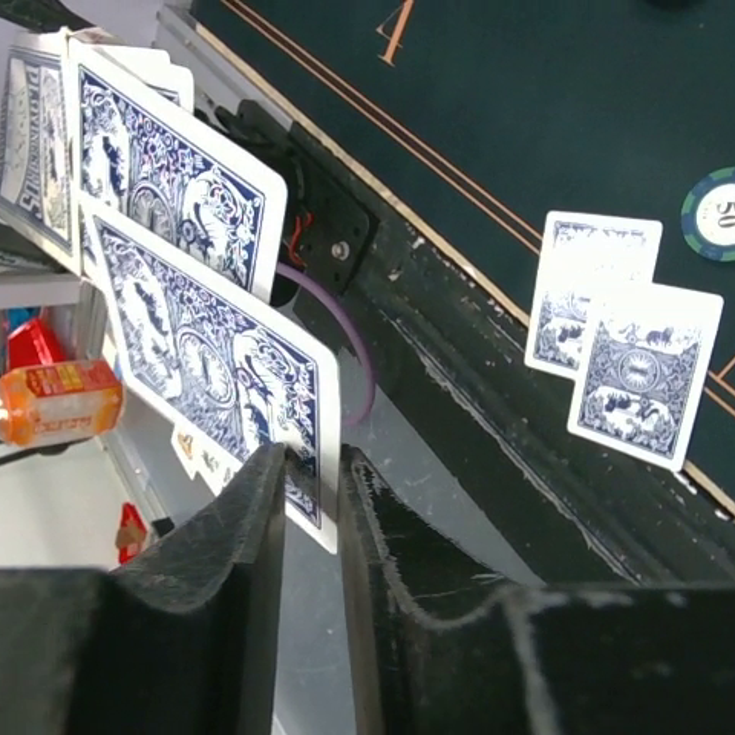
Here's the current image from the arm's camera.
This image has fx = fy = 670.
Question: Measured horizontally, which is nearer the left border of the photo: the spade card @ <235, 374> or the playing card @ <654, 322>?
Answer: The spade card.

Question: If a laser pointer's dot moved from the playing card @ <654, 322> to the spade card @ <235, 374> on a screen displaying this picture, would it travel left or right?
Answer: Left.

Question: Towing the spade card @ <235, 374> and the playing card @ <654, 322> away from the lens together, is the spade card @ <235, 374> the trailing one?
Answer: Yes.

